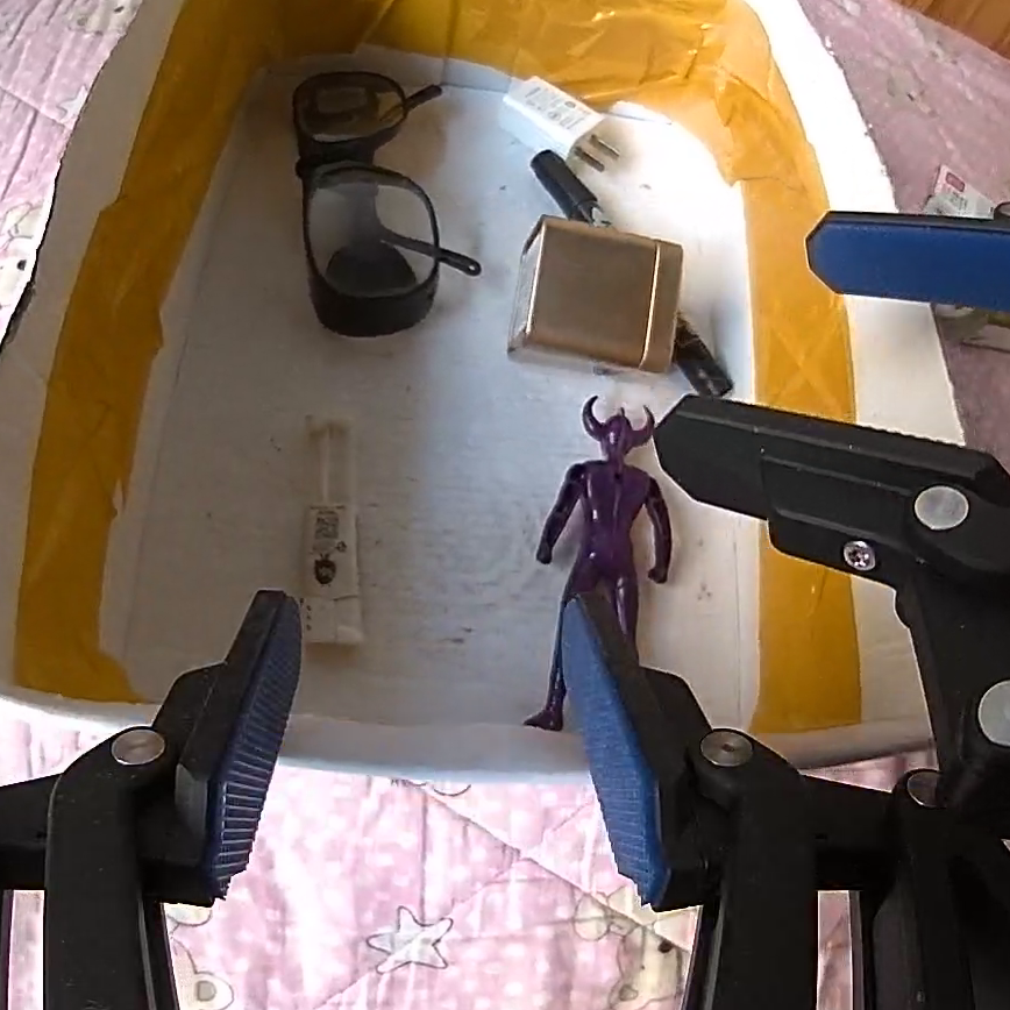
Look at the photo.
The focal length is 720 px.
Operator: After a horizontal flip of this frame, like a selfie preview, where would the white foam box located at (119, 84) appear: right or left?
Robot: right
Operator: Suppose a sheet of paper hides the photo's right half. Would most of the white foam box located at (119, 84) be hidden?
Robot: no
